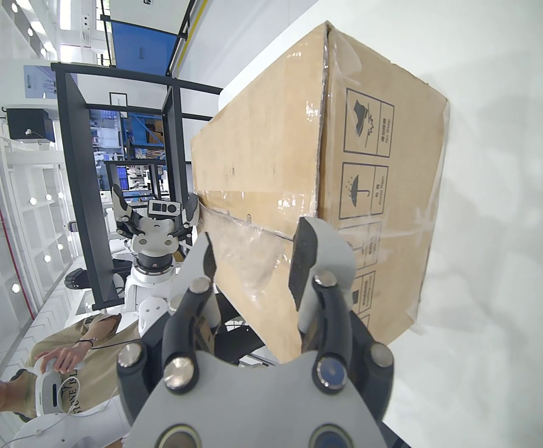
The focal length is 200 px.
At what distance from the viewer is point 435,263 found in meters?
0.207

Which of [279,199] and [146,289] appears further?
[146,289]

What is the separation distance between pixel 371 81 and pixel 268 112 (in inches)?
2.66

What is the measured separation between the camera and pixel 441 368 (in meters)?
0.205

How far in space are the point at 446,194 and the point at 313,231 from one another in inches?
7.25

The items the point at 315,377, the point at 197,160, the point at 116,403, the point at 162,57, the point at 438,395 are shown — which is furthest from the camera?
the point at 162,57

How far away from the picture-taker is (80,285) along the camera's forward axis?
1384mm

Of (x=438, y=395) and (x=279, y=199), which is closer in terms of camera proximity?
(x=279, y=199)

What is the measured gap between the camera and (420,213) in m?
0.178

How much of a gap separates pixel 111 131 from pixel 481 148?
10.041 feet

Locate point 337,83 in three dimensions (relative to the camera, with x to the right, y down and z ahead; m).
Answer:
(0.038, -0.071, 0.105)

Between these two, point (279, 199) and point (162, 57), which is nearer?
point (279, 199)

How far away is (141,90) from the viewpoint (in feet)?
8.462

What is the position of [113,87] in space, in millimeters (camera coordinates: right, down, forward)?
(-1893, -1632, 2450)

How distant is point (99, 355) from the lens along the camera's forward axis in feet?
2.330

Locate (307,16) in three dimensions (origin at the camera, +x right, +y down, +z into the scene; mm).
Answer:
(66, -312, 299)

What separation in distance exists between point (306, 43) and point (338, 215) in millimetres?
98

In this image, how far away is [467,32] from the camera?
156 mm

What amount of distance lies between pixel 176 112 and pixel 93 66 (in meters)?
0.239

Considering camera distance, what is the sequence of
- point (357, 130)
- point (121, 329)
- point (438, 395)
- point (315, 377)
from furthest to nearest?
point (121, 329), point (438, 395), point (357, 130), point (315, 377)

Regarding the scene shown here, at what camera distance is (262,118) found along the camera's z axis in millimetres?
152

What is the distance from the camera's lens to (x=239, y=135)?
0.615 ft
